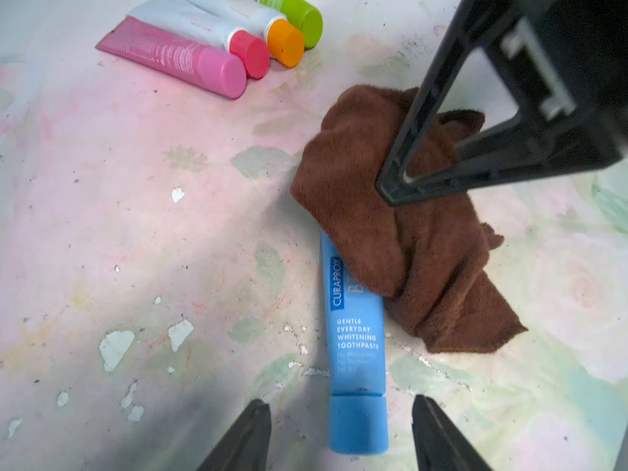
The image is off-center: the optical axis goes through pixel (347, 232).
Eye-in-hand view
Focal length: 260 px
Report the vector from the camera to the blue tube as three numbers in cm, with axes x forward, y left, z up.
(12.2, -0.7, -7.2)
